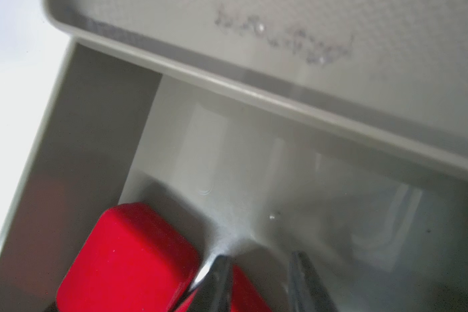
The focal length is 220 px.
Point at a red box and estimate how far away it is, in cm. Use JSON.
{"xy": [132, 270], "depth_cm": 10.5}
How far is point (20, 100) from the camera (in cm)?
35.0
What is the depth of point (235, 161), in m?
0.121
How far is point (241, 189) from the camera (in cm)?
11.9
